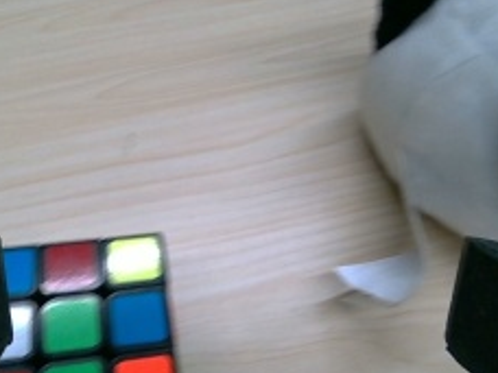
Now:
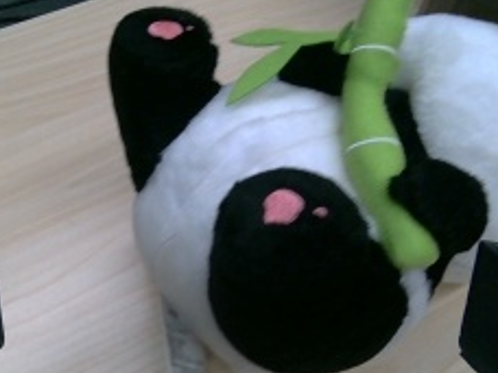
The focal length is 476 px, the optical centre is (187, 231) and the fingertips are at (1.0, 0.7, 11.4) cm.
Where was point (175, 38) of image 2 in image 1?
out of view
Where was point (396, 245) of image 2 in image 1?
out of view
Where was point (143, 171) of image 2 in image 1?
[408, 11]
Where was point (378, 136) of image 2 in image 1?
out of view
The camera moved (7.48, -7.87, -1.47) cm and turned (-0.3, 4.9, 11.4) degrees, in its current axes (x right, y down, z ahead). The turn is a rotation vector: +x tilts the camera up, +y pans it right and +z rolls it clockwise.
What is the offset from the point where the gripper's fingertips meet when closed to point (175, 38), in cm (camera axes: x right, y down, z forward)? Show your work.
In image 1: out of view, so can't triangulate
Depth by eye ≈ 19.1 cm
Right of the camera = (x − centre x) × depth / focal length = (175 − 187) × 19.1 / 476 = -0.5 cm
Down from the camera = (y − centre y) × depth / focal length = (38 − 231) × 19.1 / 476 = -7.7 cm
Offset = (right, down, depth) − fingertips = (-0.5, -7.7, 19.1) − (1.0, 0.7, 11.4) = (-1.5, -8.4, 7.7) cm
Between the fingers? no
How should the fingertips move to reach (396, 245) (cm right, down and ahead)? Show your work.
In image 1: out of view, so can't triangulate
Depth by eye ≈ 15.4 cm
Right of the camera = (x − centre x) × depth / focal length = (396 − 187) × 15.4 / 476 = 6.8 cm
Down from the camera = (y − centre y) × depth / focal length = (245 − 231) × 15.4 / 476 = 0.5 cm
Offset = (right, down, depth) − fingertips = (6.8, 0.5, 15.4) − (1.0, 0.7, 11.4) = (5.8, -0.2, 4.0) cm
Between the fingers? no
